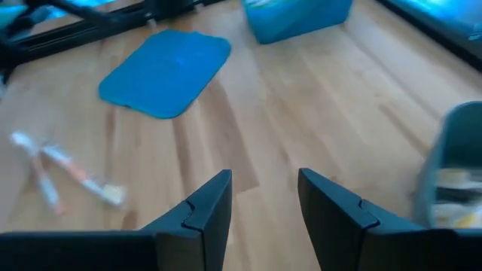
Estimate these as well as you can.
Gripper needs to go left or right to reach the grey bin located at (456,153)?
Answer:
right
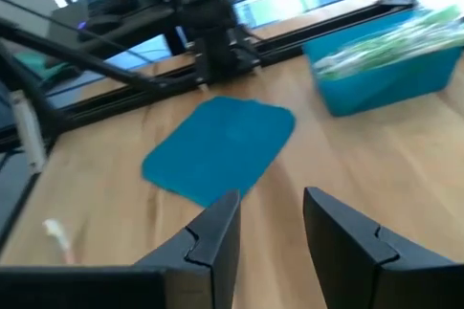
Gripper needs to go left or right to reach the teal bin located at (416,77)?
Answer:
right
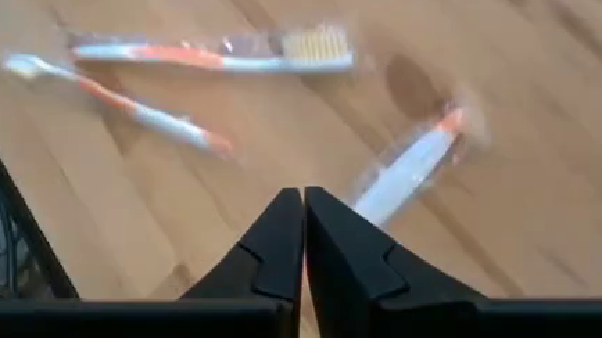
Gripper needs to go left or right to reach the toothbrush located at (27,65)?
Answer:
left
